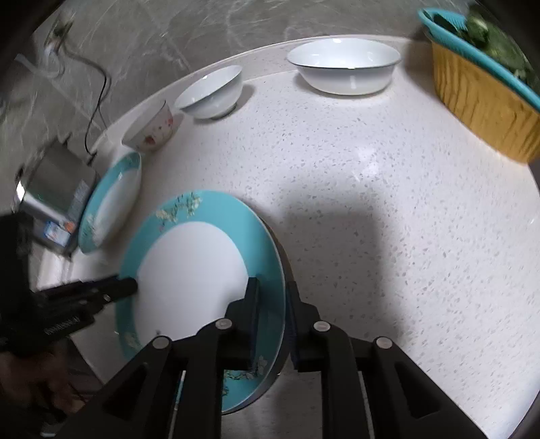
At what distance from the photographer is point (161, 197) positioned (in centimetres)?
24.2

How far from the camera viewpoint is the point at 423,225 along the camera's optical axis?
0.403ft

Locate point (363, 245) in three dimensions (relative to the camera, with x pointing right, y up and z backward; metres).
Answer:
(0.067, -0.008, -0.134)

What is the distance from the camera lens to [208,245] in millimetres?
175

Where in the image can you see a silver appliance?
(57,192)

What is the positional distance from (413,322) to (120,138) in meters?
0.755

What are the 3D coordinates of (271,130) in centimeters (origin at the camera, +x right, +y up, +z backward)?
(0.5, 12.1, -22.3)

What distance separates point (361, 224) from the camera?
14.1 centimetres

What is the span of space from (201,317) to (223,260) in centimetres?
5.0

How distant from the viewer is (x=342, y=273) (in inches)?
5.14

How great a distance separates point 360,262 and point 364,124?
0.152m

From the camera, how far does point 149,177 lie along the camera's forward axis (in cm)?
27.8

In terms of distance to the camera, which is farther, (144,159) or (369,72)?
(144,159)

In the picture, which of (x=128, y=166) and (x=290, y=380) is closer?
(x=290, y=380)

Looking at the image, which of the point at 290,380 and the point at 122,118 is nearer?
the point at 290,380

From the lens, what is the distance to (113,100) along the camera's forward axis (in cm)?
38.3

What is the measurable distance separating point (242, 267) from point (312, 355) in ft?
0.318

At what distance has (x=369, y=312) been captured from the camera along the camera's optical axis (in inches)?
4.47
